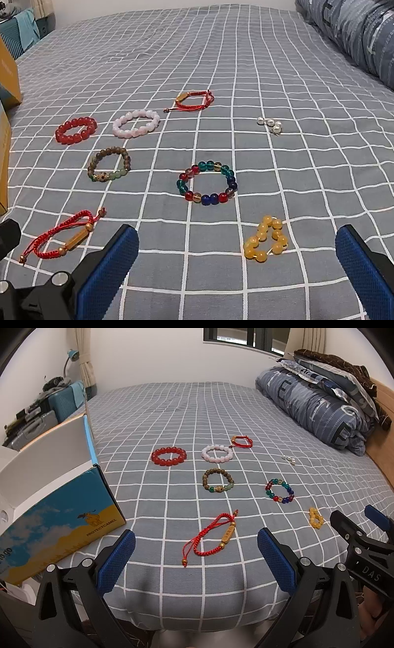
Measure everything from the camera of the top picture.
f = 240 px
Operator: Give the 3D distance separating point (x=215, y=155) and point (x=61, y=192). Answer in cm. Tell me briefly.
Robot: A string stretched from point (x=215, y=155) to point (x=61, y=192) would measure 20.2 centimeters.
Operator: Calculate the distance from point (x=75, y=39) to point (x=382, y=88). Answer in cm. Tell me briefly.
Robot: The distance separating point (x=75, y=39) and point (x=382, y=88) is roughly 122.2 centimeters.
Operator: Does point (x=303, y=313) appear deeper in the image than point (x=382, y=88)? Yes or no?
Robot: No.
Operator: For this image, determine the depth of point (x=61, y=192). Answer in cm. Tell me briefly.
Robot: The depth of point (x=61, y=192) is 26.9 centimeters.
